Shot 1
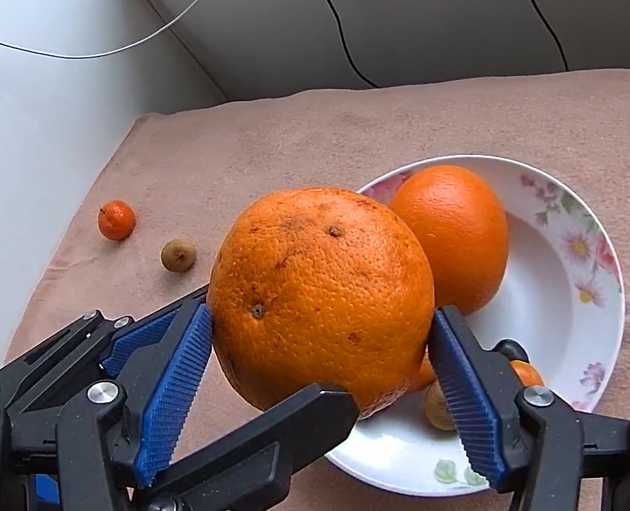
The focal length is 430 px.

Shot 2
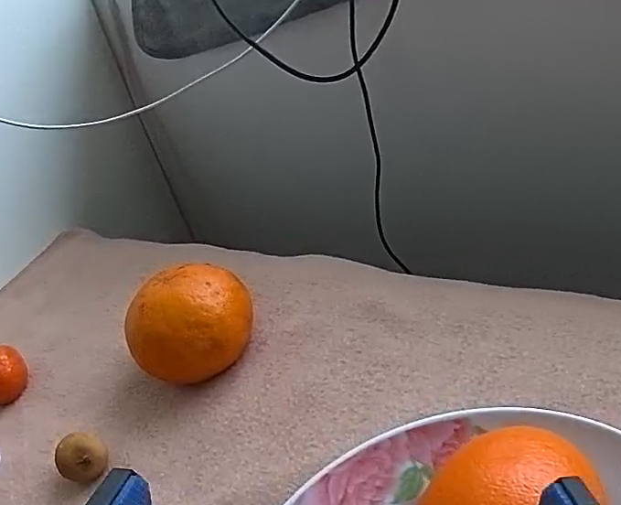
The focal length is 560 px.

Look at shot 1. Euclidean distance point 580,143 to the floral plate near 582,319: 0.12 m
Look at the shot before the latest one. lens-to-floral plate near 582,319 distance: 0.17 m
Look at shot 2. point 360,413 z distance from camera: 0.25 m
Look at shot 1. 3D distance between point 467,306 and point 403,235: 0.08 m
